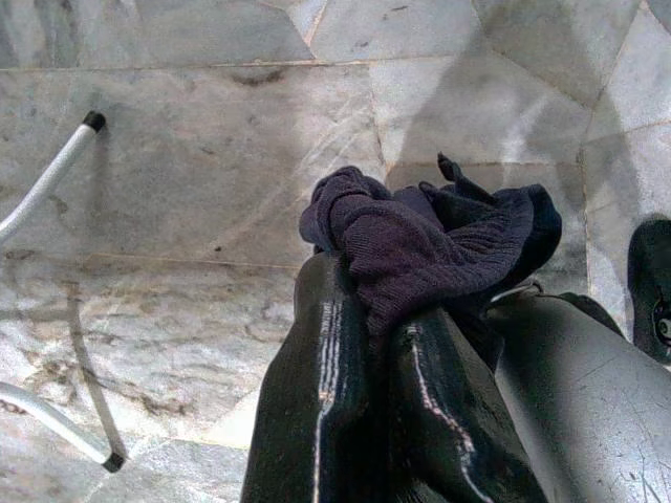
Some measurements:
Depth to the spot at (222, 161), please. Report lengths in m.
Approx. 0.672 m.
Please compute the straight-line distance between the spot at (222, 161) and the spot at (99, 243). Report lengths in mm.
Approx. 265 mm.
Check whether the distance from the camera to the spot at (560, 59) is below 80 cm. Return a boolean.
True
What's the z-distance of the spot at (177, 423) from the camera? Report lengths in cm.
Approx. 72.5 cm.
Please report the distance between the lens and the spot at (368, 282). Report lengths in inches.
Approx. 2.8 in.
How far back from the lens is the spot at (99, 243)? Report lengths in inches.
Approx. 28.5 in.
